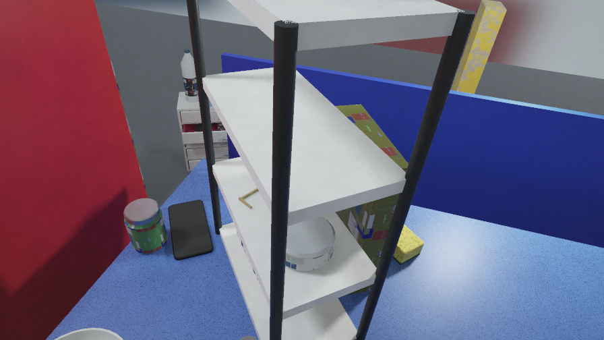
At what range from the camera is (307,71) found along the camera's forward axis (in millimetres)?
935

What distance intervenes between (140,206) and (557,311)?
0.811 m

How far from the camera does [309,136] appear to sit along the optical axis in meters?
0.435

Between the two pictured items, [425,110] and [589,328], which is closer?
[425,110]

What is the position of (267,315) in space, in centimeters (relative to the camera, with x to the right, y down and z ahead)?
(-5.9, 24.7, 60.7)

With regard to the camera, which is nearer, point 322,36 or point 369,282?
point 322,36

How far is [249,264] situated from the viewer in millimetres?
687

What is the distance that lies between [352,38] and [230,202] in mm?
388

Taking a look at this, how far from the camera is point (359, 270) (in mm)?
488

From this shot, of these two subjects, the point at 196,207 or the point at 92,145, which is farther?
the point at 92,145

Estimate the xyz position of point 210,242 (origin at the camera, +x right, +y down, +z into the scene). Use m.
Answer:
(-0.188, 0.149, 0.735)

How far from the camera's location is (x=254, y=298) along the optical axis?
630mm

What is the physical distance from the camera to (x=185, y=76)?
6.872 ft

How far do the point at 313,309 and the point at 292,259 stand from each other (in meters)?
0.202

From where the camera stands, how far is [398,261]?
28.74 inches

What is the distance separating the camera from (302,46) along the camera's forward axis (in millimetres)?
237

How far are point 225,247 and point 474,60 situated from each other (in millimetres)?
1457
